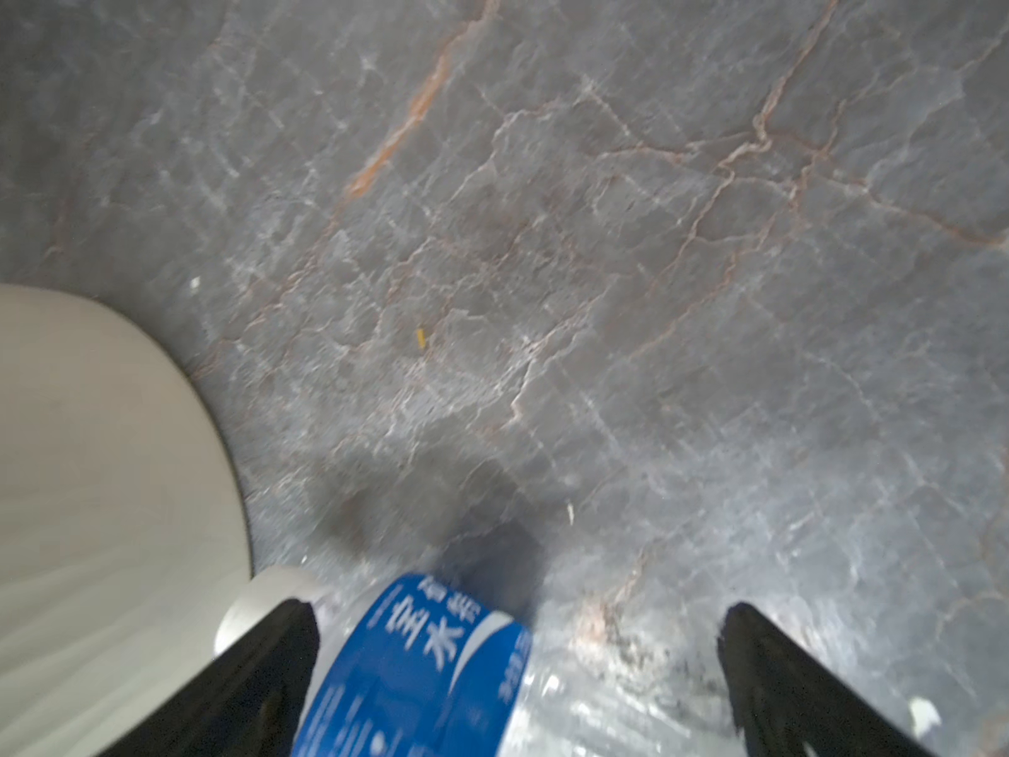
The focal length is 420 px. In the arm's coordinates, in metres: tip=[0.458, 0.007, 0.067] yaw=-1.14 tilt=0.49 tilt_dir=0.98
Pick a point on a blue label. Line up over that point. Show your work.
Blue label: pixel (420, 687)
Spot straight below the gripper: (555, 525)
Gap right in the picture ≈ -0.025 m
Gap up in the picture ≈ -0.021 m
Picture right, in the arm's axes = (cos(yaw), sin(yaw)) = (cos(-1.14), sin(-1.14)) = (0.418, -0.909)
Picture up, in the arm's axes = (-sin(yaw), cos(yaw)) = (0.909, 0.418)
Move = gap right * picture right + gap up * picture up = -0.025 * (0.418, -0.909) + (-0.021) * (0.909, 0.418) = (-0.030, 0.014) m
Goal = tip + move = (0.458, 0.007) + (-0.030, 0.014) = (0.428, 0.021) m
Distance to move = sqrt((-0.030)^2 + 0.014^2) = 0.033 m
Lined up before the move (within 0.02 m)? 0.033 >= 0.02, so no
